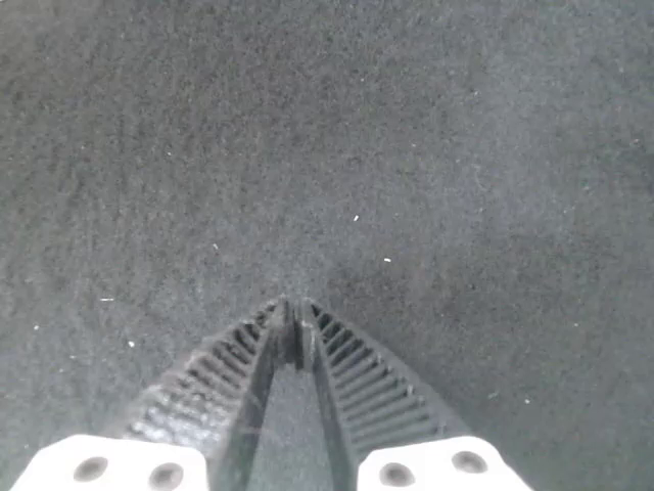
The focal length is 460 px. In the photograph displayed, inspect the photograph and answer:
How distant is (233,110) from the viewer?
0.510 ft

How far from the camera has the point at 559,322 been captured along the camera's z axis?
15.0cm

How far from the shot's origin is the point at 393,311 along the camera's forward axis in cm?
15.1

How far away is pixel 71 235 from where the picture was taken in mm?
152

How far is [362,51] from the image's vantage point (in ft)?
0.515

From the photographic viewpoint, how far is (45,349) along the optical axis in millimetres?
149

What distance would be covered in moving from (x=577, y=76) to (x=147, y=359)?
0.553 ft

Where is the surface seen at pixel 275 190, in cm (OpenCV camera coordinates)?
(-1.5, -1.6, 15.3)

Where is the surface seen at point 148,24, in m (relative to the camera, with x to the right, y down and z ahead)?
(-0.058, -0.072, 0.157)

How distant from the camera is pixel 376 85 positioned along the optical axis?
15.6cm

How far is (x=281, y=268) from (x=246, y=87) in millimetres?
62

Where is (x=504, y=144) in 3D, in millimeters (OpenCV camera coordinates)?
(61, -31, 155)

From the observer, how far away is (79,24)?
0.158 m

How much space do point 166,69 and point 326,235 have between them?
78mm

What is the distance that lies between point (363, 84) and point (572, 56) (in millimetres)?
71

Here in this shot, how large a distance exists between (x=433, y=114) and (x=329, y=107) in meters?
0.035

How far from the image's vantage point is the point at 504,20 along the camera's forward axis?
15.7cm

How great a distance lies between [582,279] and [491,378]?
0.044 m
